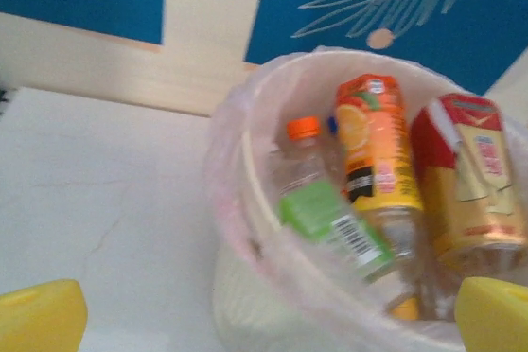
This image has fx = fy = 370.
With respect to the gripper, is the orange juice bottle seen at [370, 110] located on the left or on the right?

Right

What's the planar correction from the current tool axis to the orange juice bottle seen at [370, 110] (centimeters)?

Right 8.6 cm / down 2.7 cm

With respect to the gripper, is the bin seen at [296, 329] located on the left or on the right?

Right

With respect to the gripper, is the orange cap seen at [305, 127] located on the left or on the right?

Right

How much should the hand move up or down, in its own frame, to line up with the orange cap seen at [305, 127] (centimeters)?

Down 4.7 cm

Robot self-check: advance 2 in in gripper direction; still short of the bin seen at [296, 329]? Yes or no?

Yes

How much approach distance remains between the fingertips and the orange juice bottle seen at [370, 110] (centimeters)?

Around 23.2 cm

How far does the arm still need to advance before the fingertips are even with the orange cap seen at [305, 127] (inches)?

Around 9.7 in

